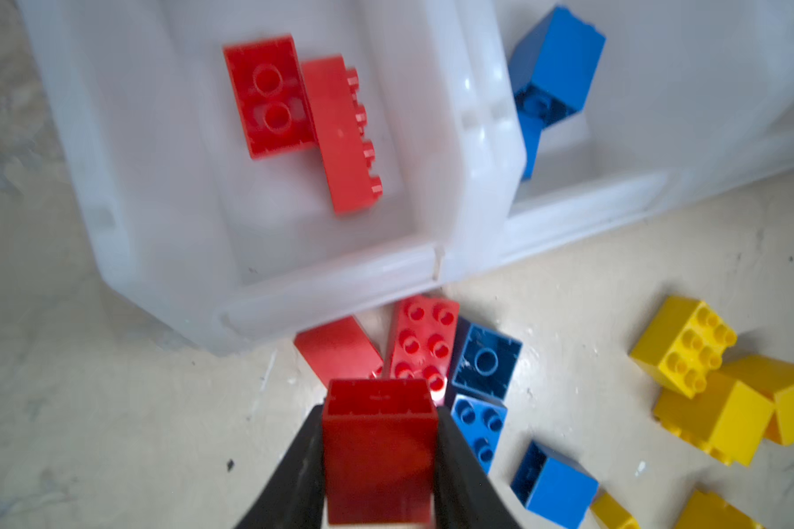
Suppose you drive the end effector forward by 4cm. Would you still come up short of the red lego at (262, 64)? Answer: yes
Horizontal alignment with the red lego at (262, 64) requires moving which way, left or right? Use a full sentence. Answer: The side of the gripper that the red lego at (262, 64) is on is the left.
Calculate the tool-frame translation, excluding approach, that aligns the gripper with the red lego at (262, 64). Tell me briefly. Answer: You'd move 5.4cm to the left and 9.9cm up.
